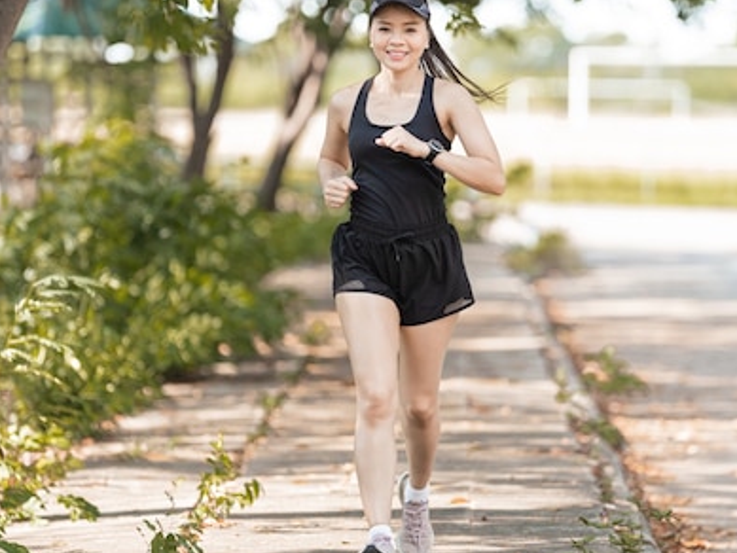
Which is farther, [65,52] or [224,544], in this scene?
[65,52]

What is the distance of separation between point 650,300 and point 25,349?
19437 millimetres

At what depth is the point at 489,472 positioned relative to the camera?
18.3m

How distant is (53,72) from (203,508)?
177ft

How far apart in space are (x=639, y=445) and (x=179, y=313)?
171 inches

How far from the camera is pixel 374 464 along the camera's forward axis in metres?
13.3

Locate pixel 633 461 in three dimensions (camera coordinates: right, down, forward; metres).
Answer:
(1.31, 0.91, 20.56)

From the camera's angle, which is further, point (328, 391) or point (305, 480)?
point (328, 391)

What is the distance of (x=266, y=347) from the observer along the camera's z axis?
28161 mm

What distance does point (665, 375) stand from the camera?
1088 inches

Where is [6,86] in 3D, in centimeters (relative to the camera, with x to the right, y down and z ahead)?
(-429, -226, 4958)

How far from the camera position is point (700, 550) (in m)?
16.1

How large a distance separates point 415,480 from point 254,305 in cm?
1215

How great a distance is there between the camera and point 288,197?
64.8m

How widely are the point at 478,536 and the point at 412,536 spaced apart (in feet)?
3.79

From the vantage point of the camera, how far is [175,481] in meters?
17.4

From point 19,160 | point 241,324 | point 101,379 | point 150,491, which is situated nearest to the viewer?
point 150,491

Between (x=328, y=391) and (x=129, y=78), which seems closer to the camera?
(x=328, y=391)

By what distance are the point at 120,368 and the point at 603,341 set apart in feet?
33.3

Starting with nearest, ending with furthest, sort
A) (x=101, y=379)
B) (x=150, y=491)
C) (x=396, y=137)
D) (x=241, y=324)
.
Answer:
(x=396, y=137), (x=150, y=491), (x=101, y=379), (x=241, y=324)

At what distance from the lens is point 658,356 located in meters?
29.9

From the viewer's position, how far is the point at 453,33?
19434mm

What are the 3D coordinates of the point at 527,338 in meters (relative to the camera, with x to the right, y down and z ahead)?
(1.15, 0.45, 30.20)
